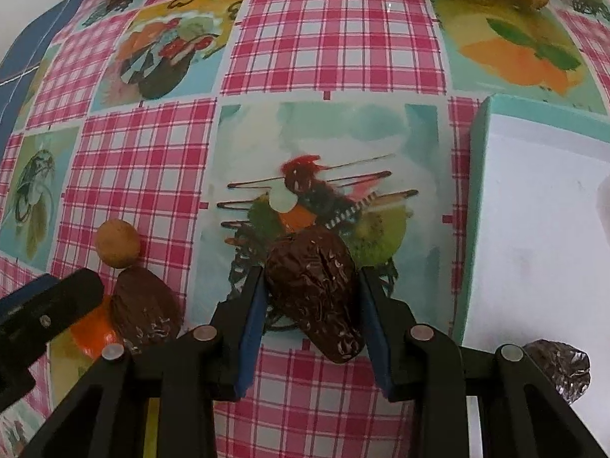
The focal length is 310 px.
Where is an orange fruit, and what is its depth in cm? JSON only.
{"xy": [91, 333], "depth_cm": 11.1}
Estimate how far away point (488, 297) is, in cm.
11.0
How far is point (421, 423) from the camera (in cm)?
4.8
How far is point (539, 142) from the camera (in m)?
0.119
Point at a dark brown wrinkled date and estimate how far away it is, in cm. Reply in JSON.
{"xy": [311, 282], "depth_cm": 10.3}
